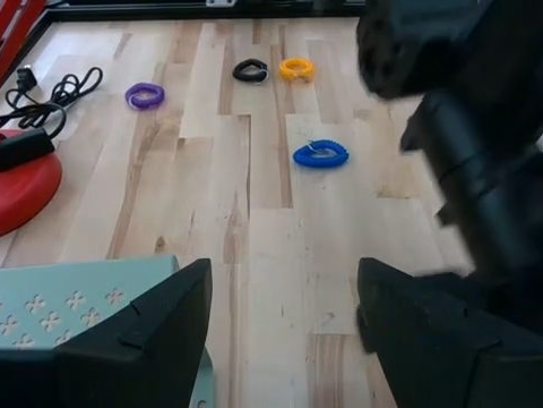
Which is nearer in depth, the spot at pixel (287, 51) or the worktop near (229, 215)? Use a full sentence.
Depth-wise, of the spot at pixel (287, 51) and the worktop near (229, 215), the nearer is the worktop near (229, 215).
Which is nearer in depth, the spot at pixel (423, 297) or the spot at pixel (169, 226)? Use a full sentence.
Depth-wise, of the spot at pixel (423, 297) and the spot at pixel (169, 226), the nearer is the spot at pixel (423, 297).
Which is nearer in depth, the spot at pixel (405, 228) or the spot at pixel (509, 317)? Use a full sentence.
Depth-wise, of the spot at pixel (405, 228) and the spot at pixel (509, 317), the nearer is the spot at pixel (509, 317).
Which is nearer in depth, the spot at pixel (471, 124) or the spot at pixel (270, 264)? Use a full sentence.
Depth-wise, of the spot at pixel (471, 124) and the spot at pixel (270, 264), the nearer is the spot at pixel (471, 124).
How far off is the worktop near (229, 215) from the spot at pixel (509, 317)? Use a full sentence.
Measured point to point, the spot at pixel (509, 317) and the worktop near (229, 215) are 250 mm apart.
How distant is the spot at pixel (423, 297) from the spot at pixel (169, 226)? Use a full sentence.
The vector from the spot at pixel (169, 226) to the spot at pixel (423, 297) has a length of 304 mm.
